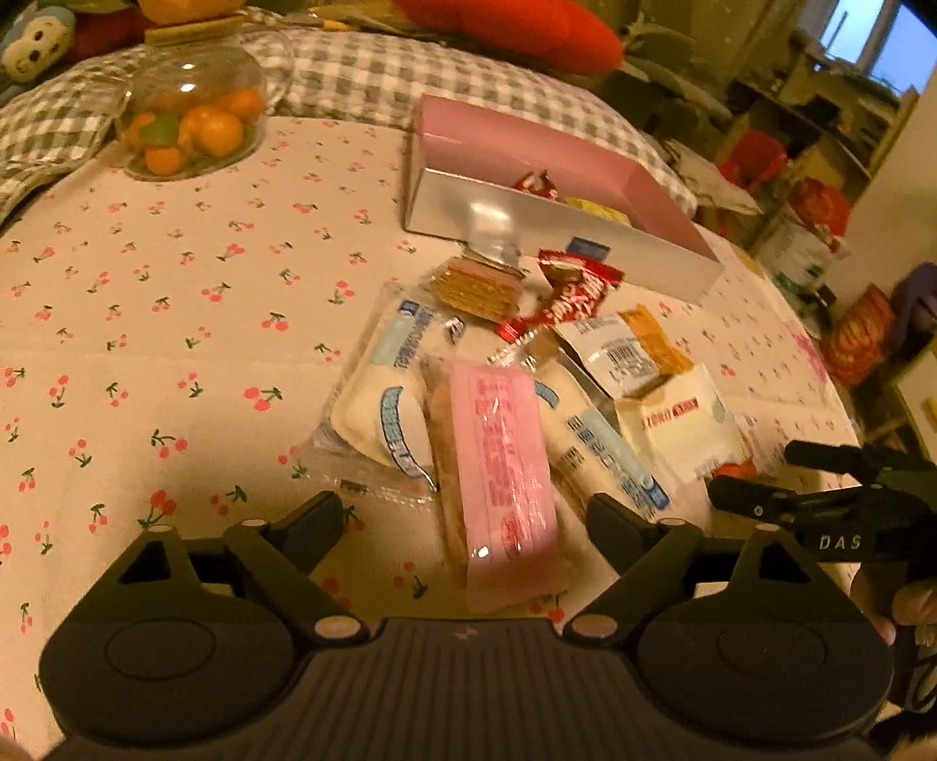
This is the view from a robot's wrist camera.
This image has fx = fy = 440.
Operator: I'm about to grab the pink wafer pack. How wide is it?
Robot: I'd estimate 4.0 cm.
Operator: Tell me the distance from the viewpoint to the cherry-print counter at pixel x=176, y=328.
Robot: I'd estimate 18.2 cm.
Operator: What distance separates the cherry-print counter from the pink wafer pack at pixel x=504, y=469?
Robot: Best guess: 17.2 cm.
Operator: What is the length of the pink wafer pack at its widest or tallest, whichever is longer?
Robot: About 9.1 cm.
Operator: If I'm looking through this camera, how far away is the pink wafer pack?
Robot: I'd say 15.2 cm.
